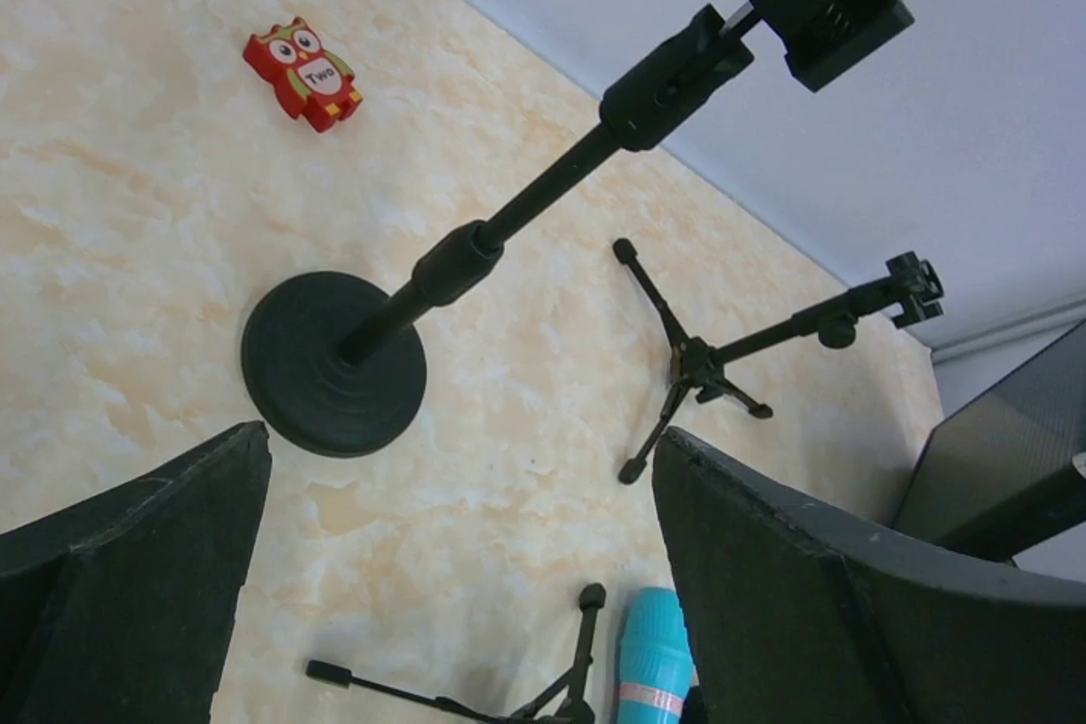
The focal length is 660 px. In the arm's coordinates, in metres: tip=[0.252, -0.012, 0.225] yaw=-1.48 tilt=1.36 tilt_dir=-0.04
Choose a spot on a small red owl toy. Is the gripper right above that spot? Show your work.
Small red owl toy: pixel (306, 72)
Where the gripper would land: (212, 563)
Error right in the picture ≈ 0.004 m
Error up in the picture ≈ 0.303 m
Picture right, in the arm's axes = (cos(yaw), sin(yaw)) = (cos(-1.48), sin(-1.48)) = (0.091, -0.996)
Picture up, in the arm's axes = (-sin(yaw), cos(yaw)) = (0.996, 0.091)
Move = error right × picture right + error up × picture up = 0.004 × (0.091, -0.996) + 0.303 × (0.996, 0.091) = (0.302, 0.024) m
Target = tip + move = (0.252, -0.012) + (0.302, 0.024) = (0.554, 0.012) m
Length of the move = √(0.302² + 0.024²) = 0.303 m
Lined up (within 0.02 m)? 0.303 ≥ 0.02, so no
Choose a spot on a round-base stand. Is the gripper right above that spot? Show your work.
Round-base stand: pixel (341, 406)
Where the gripper would land: (212, 563)
Error right in the picture ≈ 0.052 m
Error up in the picture ≈ 0.085 m
Picture right, in the arm's axes = (cos(yaw), sin(yaw)) = (cos(-1.48), sin(-1.48)) = (0.091, -0.996)
Picture up, in the arm's axes = (-sin(yaw), cos(yaw)) = (0.996, 0.091)
Move = error right × picture right + error up × picture up = 0.052 × (0.091, -0.996) + 0.085 × (0.996, 0.091) = (0.089, -0.044) m
Target = tip + move = (0.252, -0.012) + (0.089, -0.044) = (0.341, -0.056) m
Length of the move = √(0.089² + (-0.044)²) = 0.099 m
Lined up (within 0.02 m)? 0.099 ≥ 0.02, so no
